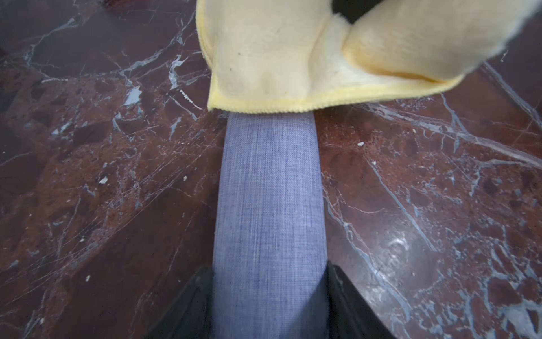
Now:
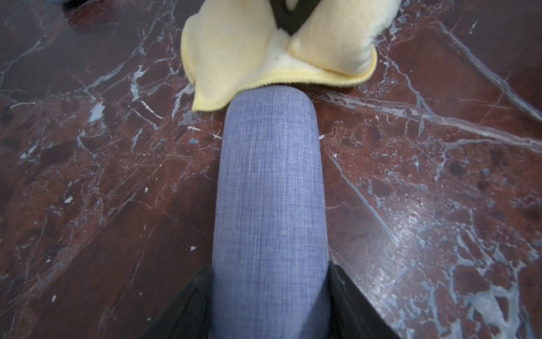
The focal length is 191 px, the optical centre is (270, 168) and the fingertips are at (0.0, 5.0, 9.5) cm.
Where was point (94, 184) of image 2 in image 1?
[131, 168]
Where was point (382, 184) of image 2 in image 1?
[420, 194]
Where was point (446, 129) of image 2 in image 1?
[480, 148]
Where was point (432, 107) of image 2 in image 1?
[467, 126]
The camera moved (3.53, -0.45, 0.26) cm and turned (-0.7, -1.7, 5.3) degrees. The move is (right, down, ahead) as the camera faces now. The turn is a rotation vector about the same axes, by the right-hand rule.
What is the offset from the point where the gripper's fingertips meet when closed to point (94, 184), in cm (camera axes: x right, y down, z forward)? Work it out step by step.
Match in image 1: (131, 168)
Lens distortion: small
With the camera's turn undone = (131, 168) rotated by (0.7, 1.7, -5.3) degrees = (140, 178)
Disparity in x = 140 - 94 = 46 px
Pixels from centre = 140 - 270 = -130 px
Depth = (focal length × move right - pixels from centre × move ahead) / disparity = (191 × 3.53 - (-130) × 0.26) / 46 = (674.23 - (-33.8)) / 46 = 708.03 / 46 = 15.4 cm
Right of the camera = (x - centre x) × depth / focal length = (94 - 270) × 15.4 / 191 = -14.2 cm
Down from the camera = (y - centre y) × depth / focal length = (184 - 168) × 15.4 / 191 = 1.3 cm
From the fingertips = (right, down, depth) - fingertips = (-14.2, 1.3, 15.4) - (0.0, 5.0, 9.5) = (-14.2, -3.7, 5.9) cm
Between the fingers? no
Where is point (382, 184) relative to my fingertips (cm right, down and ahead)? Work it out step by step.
Match in image 1: (420, 194)
Lens distortion: small
With the camera's turn undone = (420, 194) rotated by (0.7, 1.7, -5.3) degrees = (431, 178)
Disparity in x = 431 - 382 = 49 px
Pixels from centre = 431 - 270 = 161 px
Depth = (focal length × move right - pixels from centre × move ahead) / disparity = (191 × 3.53 - 161 × 0.26) / 49 = (674.23 - 41.86) / 49 = 632.37 / 49 = 12.9 cm
Right of the camera = (x - centre x) × depth / focal length = (382 - 270) × 12.9 / 191 = 7.6 cm
Down from the camera = (y - centre y) × depth / focal length = (184 - 168) × 12.9 / 191 = 1.1 cm
From the fingertips = (right, down, depth) - fingertips = (7.6, 1.1, 12.9) - (0.0, 5.0, 9.5) = (7.6, -3.9, 3.4) cm
Between the fingers? no
